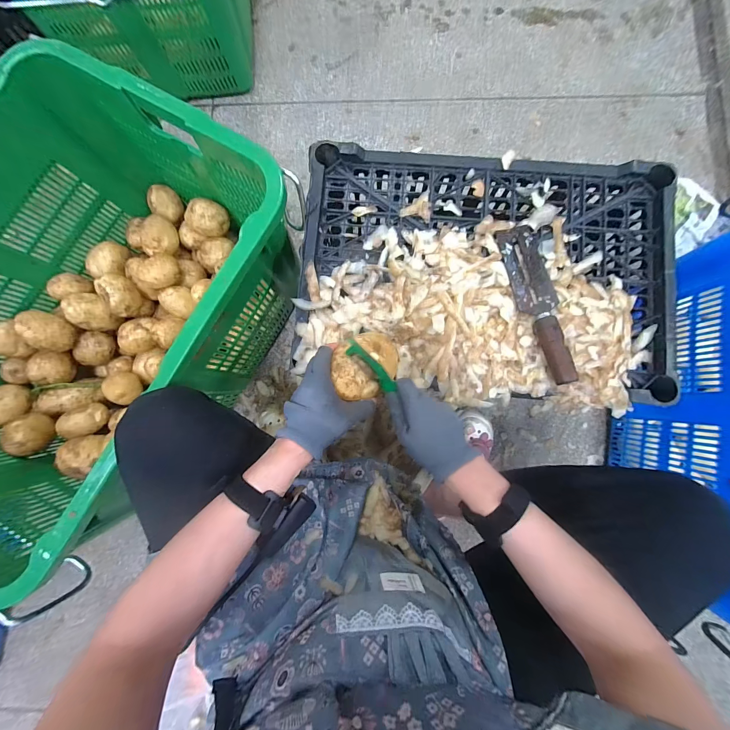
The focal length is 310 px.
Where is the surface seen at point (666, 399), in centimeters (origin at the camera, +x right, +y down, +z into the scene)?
(42.0, 4.8, 42.8)

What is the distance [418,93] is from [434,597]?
110.0 centimetres

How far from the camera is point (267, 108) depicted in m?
0.832

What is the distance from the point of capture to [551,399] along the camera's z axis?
0.454m

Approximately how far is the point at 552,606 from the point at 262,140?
1076 millimetres

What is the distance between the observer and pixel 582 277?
1.520 feet

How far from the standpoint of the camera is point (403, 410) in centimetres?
35.9

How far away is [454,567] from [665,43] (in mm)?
1322

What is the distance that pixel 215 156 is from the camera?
18.65 inches

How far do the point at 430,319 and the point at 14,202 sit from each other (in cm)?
75.4

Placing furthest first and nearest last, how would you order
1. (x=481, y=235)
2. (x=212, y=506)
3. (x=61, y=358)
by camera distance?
(x=61, y=358), (x=481, y=235), (x=212, y=506)

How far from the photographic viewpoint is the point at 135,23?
643mm

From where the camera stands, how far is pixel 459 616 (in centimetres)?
35.8

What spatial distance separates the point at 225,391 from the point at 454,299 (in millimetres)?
497

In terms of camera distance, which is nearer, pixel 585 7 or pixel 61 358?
pixel 61 358

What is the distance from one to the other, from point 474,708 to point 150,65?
1219mm

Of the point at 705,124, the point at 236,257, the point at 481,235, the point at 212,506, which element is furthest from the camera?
the point at 705,124

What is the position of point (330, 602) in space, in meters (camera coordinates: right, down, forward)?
(-0.040, 0.279, 0.360)

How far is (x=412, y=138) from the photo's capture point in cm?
79.7

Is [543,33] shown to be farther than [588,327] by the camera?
Yes

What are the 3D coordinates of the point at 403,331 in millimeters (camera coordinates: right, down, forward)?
(57, -50, 458)

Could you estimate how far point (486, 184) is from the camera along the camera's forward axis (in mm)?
491

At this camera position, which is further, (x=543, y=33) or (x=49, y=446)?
(x=543, y=33)
